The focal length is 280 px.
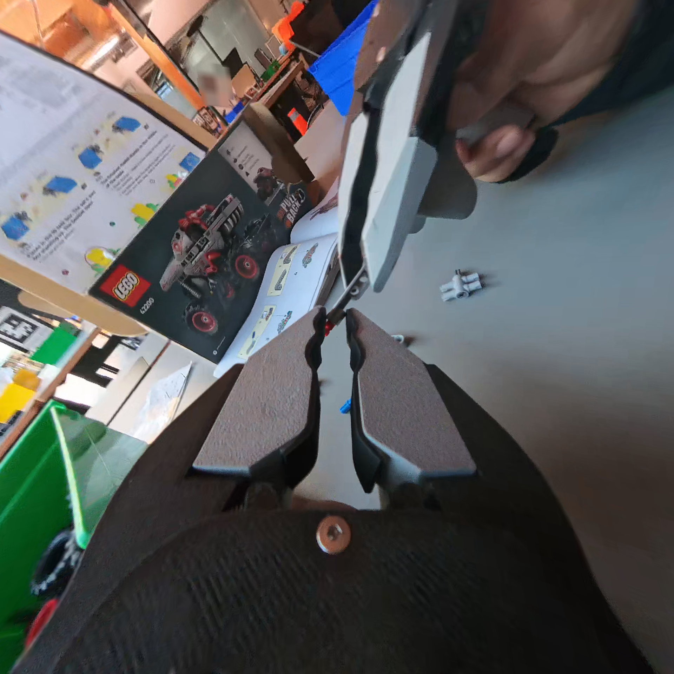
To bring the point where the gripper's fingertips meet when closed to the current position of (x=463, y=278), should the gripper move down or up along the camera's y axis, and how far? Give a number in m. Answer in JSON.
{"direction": "up", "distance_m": 0.023}

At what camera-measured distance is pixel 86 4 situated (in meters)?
4.571

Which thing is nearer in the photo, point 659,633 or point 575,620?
point 575,620

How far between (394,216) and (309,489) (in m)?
0.164

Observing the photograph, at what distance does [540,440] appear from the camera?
0.122 m

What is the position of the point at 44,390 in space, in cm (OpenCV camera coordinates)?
(-136.1, 24.8, 131.7)

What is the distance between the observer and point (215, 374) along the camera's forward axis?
33.1cm

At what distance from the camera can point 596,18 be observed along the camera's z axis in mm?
126

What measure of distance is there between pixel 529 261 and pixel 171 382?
43.2 cm

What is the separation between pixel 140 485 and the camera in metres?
0.061

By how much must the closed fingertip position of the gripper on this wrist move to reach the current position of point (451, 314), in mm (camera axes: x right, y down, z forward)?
(75, 0, 32)

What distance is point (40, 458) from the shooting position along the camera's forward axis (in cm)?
28.1

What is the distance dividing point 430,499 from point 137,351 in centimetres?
69.4

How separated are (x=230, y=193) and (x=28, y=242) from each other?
26.6cm

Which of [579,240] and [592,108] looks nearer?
[579,240]

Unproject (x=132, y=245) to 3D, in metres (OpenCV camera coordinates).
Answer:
(-0.196, -0.088, 0.270)

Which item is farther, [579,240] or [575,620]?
[579,240]

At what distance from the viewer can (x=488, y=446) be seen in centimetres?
6.9

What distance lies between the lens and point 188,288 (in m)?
0.307

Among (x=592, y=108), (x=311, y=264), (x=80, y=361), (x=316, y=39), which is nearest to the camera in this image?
(x=592, y=108)

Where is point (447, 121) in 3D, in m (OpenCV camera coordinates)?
(0.053, -0.103, 0.136)

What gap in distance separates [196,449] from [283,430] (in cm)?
2.1

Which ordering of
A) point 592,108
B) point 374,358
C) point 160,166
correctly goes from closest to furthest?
1. point 374,358
2. point 592,108
3. point 160,166

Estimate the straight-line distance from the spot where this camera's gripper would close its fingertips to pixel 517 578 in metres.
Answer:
0.123

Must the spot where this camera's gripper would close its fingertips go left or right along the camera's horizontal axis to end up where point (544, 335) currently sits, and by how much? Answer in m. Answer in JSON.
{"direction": "right", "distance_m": 0.106}

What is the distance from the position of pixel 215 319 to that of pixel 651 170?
0.368 meters

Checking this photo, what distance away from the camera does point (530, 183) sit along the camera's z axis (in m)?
0.201
